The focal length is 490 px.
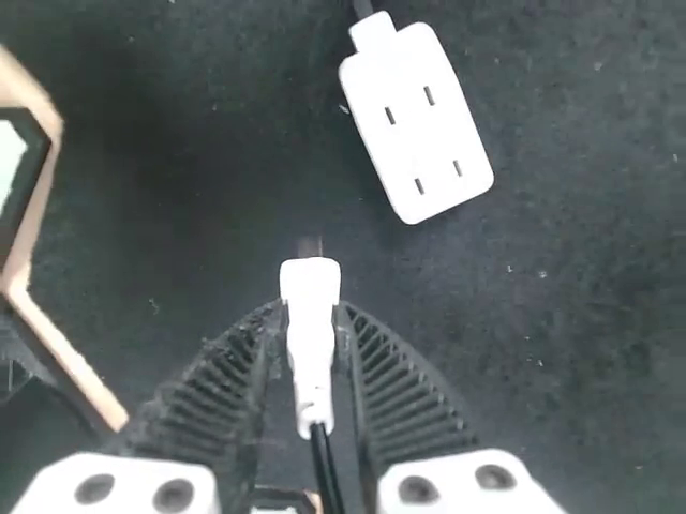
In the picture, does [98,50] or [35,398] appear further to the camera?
[35,398]

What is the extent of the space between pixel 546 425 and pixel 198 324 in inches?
5.43

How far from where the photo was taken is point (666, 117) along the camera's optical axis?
0.156 meters

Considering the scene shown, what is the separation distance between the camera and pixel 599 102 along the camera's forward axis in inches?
6.08

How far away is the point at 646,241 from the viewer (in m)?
0.168

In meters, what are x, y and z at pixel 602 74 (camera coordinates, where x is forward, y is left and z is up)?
(0.152, -0.082, 0.055)

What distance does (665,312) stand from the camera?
0.176m

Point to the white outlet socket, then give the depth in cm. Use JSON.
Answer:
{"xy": [417, 122], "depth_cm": 13.9}

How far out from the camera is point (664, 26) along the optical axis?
0.148 meters

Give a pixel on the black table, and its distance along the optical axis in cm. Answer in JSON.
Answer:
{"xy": [568, 322], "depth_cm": 17.7}

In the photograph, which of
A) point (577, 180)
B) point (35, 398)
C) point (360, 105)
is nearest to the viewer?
point (360, 105)

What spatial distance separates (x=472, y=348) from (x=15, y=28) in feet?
0.602

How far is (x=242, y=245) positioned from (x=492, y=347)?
0.098 metres

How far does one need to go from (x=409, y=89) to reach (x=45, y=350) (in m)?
0.156

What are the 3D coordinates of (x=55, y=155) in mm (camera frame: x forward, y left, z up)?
(159, 92, 31)

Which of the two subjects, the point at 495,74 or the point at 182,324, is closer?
the point at 495,74

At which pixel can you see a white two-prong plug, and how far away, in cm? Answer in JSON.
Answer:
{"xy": [309, 281], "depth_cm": 12.7}

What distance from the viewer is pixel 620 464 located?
0.641ft

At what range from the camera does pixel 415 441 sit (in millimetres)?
83

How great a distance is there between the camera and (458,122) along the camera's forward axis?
5.47 inches
